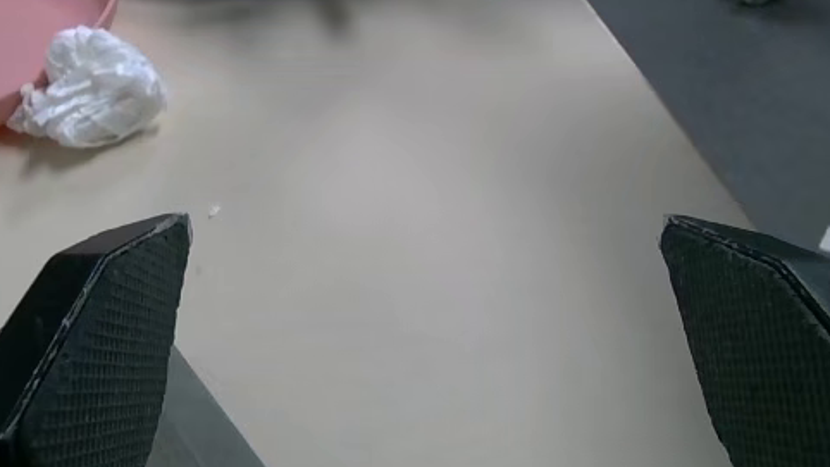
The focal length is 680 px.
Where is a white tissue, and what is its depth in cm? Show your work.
Location: (102, 95)
Endpoints: (65, 146), (125, 43)
Span in the image = √((125 − 65)² + (146 − 43)²) = 119 px
Real span ≈ 5.2 cm
Depth = focal length × real span ÷ span in the image = 680 × 5.2 ÷ 119 = 29.7 cm
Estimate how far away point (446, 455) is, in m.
0.190
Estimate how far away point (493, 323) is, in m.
0.219
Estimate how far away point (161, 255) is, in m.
0.091
